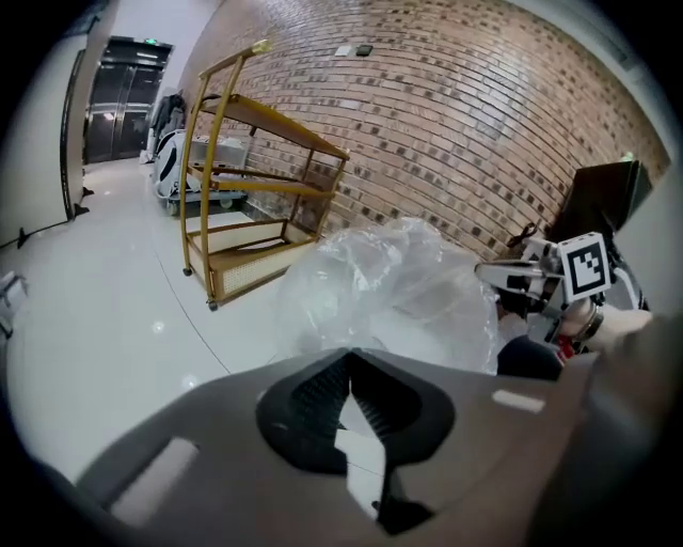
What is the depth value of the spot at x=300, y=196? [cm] 98.0 centimeters
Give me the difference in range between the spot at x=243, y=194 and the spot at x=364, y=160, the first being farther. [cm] 39.6 centimeters
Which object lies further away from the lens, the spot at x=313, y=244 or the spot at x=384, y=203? the spot at x=313, y=244
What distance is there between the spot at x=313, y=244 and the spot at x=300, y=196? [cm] 35.3 centimeters
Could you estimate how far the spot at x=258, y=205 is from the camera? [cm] 115.9 centimeters
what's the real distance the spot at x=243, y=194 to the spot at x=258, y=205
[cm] 19.2 centimeters
